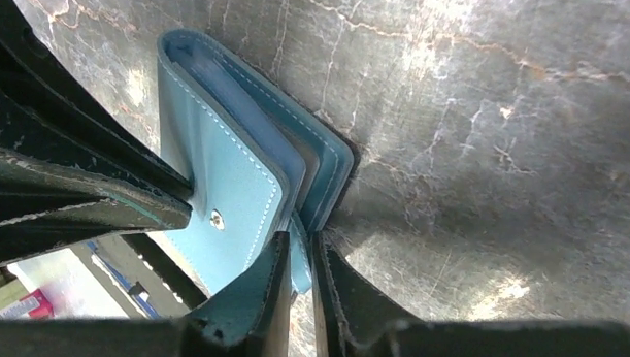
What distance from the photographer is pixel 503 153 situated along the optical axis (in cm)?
10.4

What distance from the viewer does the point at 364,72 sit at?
0.393 feet

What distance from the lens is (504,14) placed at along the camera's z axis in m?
0.092

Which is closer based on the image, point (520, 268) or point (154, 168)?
point (520, 268)

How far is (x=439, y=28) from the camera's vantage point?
0.333ft

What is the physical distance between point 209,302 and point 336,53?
0.243 ft

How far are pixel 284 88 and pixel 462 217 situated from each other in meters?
0.067

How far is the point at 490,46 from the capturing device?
0.315ft

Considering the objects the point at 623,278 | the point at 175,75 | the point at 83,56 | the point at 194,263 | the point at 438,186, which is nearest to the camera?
the point at 623,278

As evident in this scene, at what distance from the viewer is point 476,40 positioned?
97 mm

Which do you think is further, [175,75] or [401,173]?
[175,75]

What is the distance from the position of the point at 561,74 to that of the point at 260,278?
0.075 meters

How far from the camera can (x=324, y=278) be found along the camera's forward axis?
100 mm

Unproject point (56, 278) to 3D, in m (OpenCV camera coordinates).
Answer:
(-0.327, 0.126, 0.550)

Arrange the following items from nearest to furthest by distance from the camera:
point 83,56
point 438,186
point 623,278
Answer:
point 623,278 < point 438,186 < point 83,56

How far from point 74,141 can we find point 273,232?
0.067m

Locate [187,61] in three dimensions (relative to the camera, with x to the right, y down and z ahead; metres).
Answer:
(-0.043, -0.040, 0.151)

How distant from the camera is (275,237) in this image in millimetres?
132

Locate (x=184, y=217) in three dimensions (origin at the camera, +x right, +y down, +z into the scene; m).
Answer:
(-0.051, 0.015, 0.171)

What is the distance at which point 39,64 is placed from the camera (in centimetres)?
12.8

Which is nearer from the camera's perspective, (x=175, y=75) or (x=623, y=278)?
(x=623, y=278)

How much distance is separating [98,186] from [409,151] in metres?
0.096
